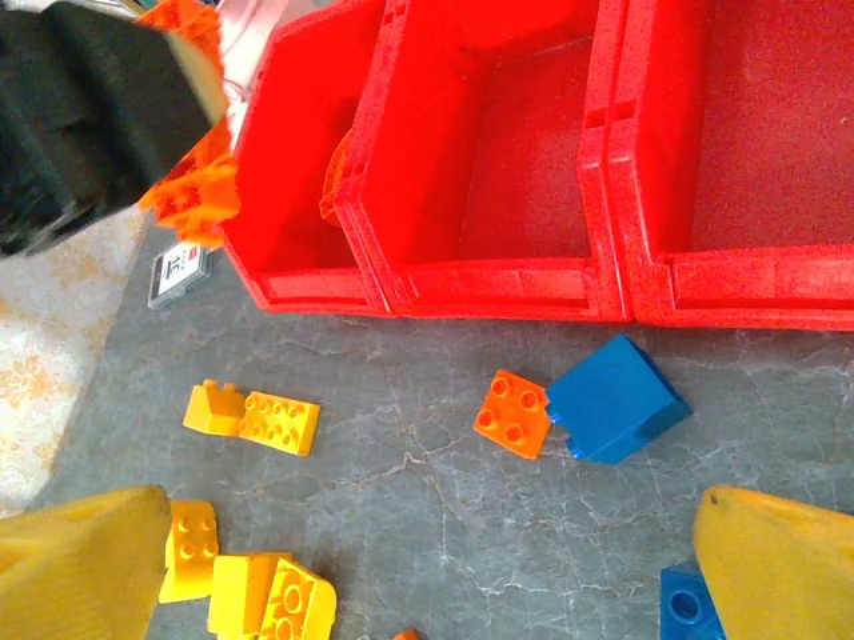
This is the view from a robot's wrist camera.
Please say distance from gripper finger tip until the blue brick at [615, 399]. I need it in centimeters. 11.8
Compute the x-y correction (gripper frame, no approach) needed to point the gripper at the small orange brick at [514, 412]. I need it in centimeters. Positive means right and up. (3.7, -7.1)
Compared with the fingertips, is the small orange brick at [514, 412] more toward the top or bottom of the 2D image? Top
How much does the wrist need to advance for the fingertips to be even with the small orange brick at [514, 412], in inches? 4.9
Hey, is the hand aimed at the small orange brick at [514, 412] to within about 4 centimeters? No
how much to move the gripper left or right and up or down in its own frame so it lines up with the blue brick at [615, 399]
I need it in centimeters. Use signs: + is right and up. (6.7, -3.8)
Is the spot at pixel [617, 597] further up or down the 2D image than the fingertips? Down
